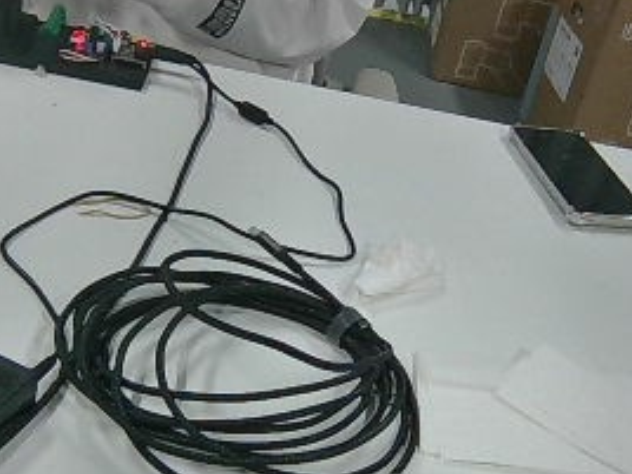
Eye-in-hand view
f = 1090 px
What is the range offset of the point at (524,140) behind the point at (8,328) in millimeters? approx. 348 mm
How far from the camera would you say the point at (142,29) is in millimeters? approx. 1296 mm
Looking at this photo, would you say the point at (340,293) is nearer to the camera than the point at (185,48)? yes
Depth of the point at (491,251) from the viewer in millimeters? approx. 867 mm
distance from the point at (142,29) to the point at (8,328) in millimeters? approx. 686 mm
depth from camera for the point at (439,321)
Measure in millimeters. approx. 772 mm
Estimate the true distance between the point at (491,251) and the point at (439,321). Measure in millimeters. approx. 119 mm
